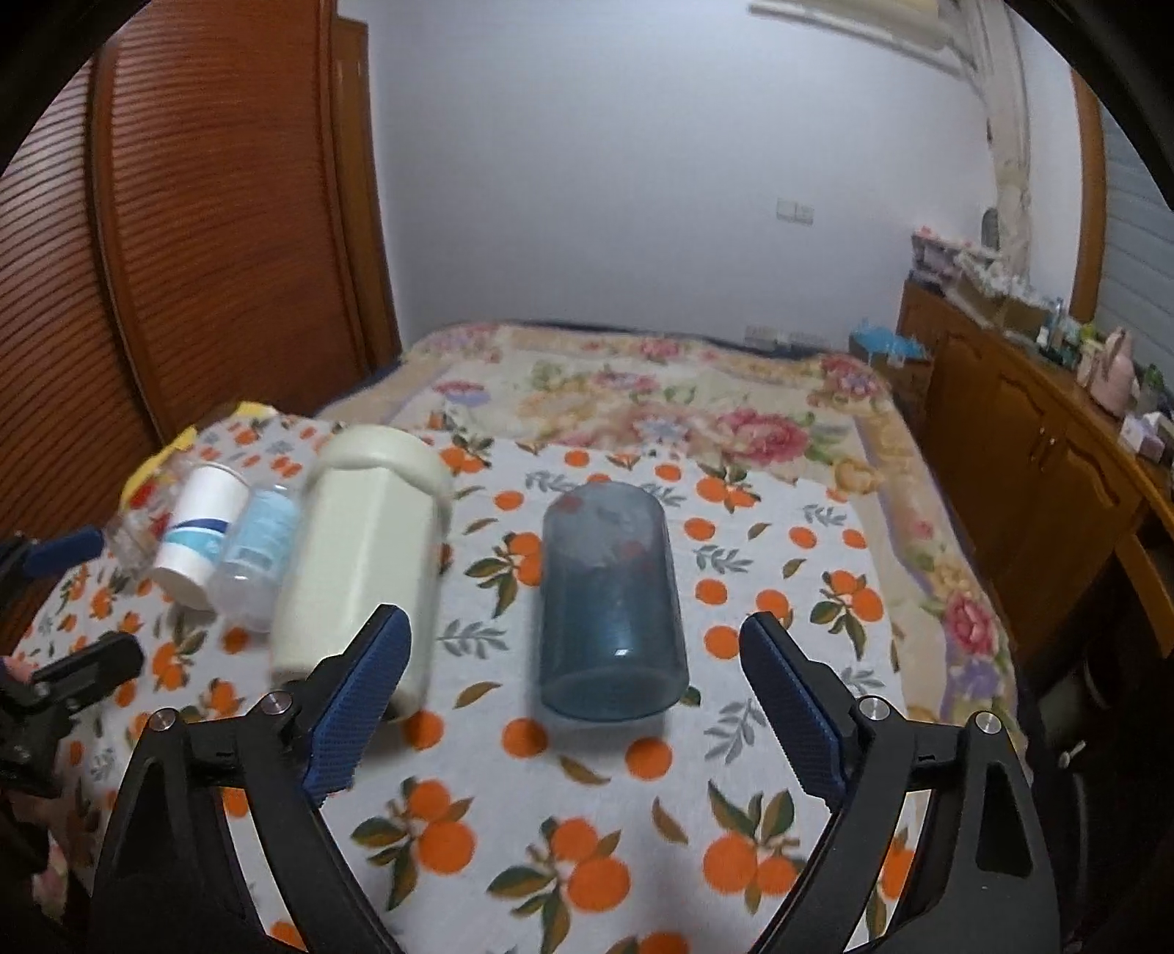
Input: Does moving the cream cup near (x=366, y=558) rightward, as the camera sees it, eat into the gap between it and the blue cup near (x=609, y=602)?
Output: yes
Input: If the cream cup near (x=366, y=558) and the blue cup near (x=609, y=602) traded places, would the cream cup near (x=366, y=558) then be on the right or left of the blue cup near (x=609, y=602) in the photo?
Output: right
